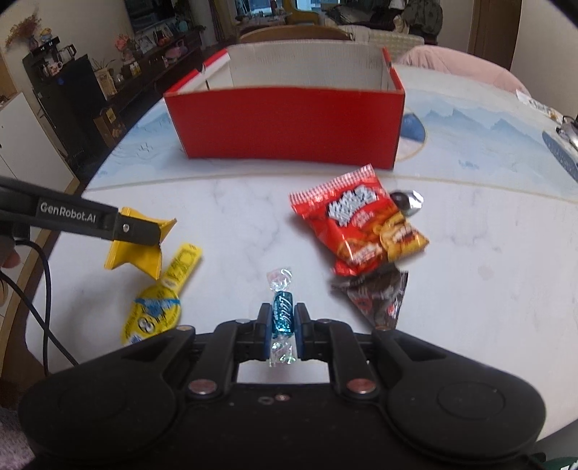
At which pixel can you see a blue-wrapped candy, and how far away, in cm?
(282, 315), 13.2 cm

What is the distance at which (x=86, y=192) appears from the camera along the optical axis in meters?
0.357

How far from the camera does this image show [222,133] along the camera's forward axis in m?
0.306

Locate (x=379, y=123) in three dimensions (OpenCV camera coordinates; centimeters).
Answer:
(10.0, -12.8, 24.8)

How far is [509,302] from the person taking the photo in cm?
19.1

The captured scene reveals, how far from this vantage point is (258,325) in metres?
0.106

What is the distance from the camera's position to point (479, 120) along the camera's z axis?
0.372 metres

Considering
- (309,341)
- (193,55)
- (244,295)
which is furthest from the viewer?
(193,55)

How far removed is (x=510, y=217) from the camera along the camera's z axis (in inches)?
9.67

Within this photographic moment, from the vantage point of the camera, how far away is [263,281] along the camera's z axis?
237 millimetres

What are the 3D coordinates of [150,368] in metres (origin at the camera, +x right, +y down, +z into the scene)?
(-0.035, 0.032, 0.059)

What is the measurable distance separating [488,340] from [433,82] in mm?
570

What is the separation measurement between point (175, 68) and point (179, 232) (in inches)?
147.39

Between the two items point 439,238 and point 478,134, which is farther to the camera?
point 478,134

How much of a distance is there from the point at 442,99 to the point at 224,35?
15.483 feet

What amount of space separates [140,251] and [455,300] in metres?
0.270

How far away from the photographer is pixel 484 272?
0.700 ft

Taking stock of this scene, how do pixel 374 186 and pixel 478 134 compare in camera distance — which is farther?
pixel 478 134
